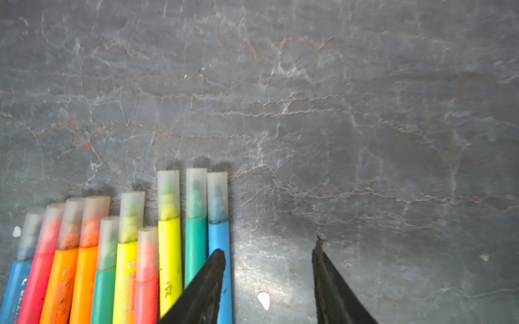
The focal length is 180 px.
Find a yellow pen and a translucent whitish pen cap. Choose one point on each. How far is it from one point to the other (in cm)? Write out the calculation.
Yellow pen: at (132, 198), depth ≈ 14.3 cm
Translucent whitish pen cap: at (217, 178), depth ≈ 14.0 cm
Offset across the image ≈ 6.9 cm
Depth offset = 14.3 - 14.0 = 0.3 cm
Total distance = sqrt(offset across the image^2 + depth offset^2) = sqrt(6.9^2 + 0.3^2) = 6.9 cm
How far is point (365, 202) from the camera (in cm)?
13.9
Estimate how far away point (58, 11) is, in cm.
16.6
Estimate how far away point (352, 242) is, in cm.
13.8
